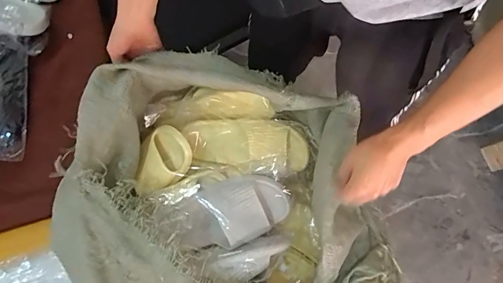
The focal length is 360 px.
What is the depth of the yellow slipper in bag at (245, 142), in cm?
66.6
